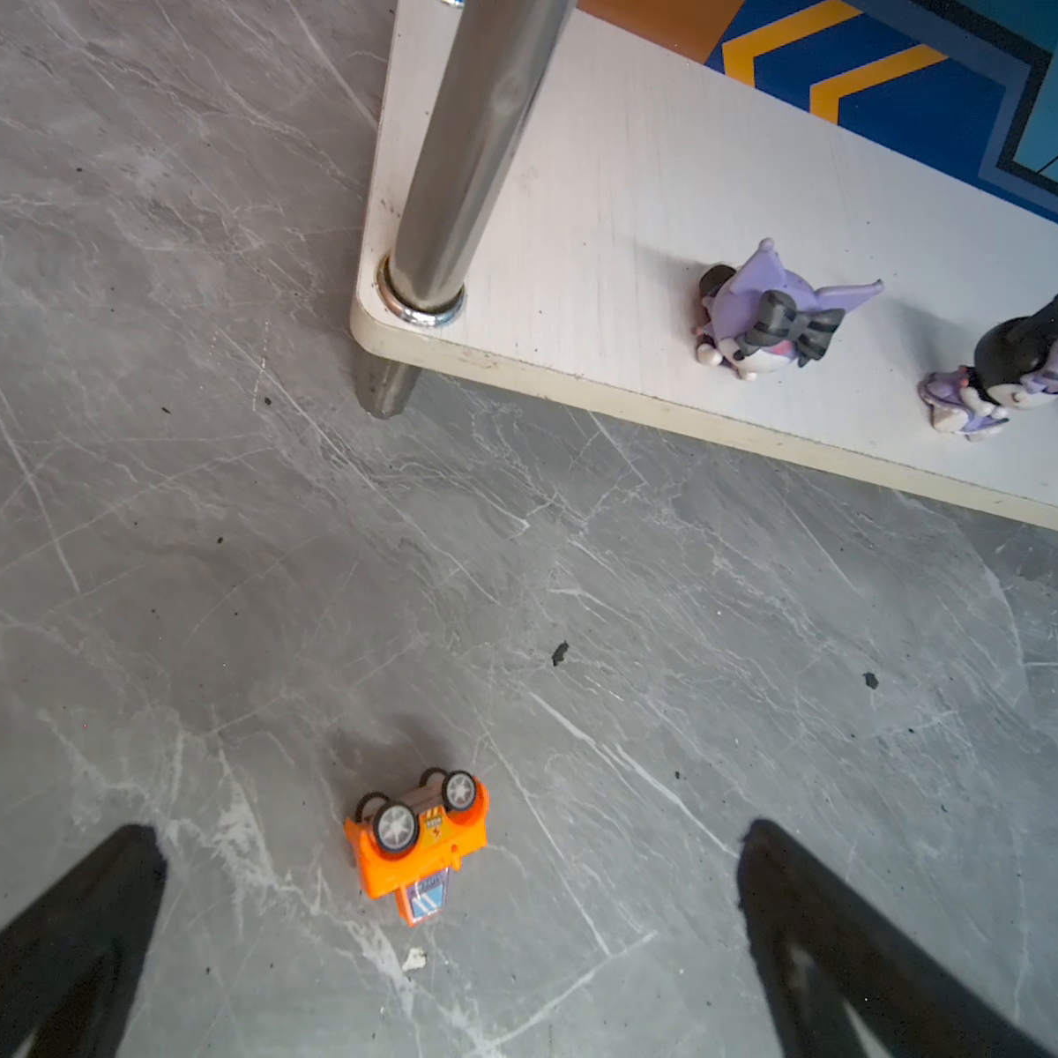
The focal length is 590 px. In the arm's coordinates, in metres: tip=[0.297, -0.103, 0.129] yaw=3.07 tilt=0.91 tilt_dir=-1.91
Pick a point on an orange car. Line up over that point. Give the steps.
Orange car: pixel (418, 838)
Where the gripper would land: (331, 821)
Error right in the image ≈ 0.021 m
Error up in the image ≈ -0.004 m
Image right, in the arm's axes = (cos(yaw), sin(yaw)) = (cos(3.07), sin(3.07)) = (-0.997, 0.072)
Image up, in the arm's axes = (-sin(yaw), cos(yaw)) = (-0.072, -0.997)
Move = error right × image right + error up × image up = 0.021 × (-0.997, 0.072) + (-0.004) × (-0.072, -0.997) = (-0.021, 0.005) m
New position = tip + move = (0.297, -0.103) + (-0.021, 0.005) = (0.276, -0.098) m
Length of the move = √((-0.021)² + 0.005²) = 0.022 m
Lined up before moving (within 0.02 m)? 0.022 ≥ 0.02, so no
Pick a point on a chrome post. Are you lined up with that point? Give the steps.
Chrome post: pixel (475, 137)
Where the gripper would land: (331, 821)
Error right in the image ≈ 0.002 m
Error up in the image ≈ 0.134 m
Image right, in the arm's axes = (cos(yaw), sin(yaw)) = (cos(3.07), sin(3.07)) = (-0.997, 0.072)
Image up, in the arm's axes = (-sin(yaw), cos(yaw)) = (-0.072, -0.997)
Move = error right × image right + error up × image up = 0.002 × (-0.997, 0.072) + 0.134 × (-0.072, -0.997) = (-0.012, -0.133) m
New position = tip + move = (0.297, -0.103) + (-0.012, -0.133) = (0.285, -0.236) m
Length of the move = √((-0.012)² + (-0.133)²) = 0.134 m
Lined up (within 0.02 m)? 0.134 ≥ 0.02, so no
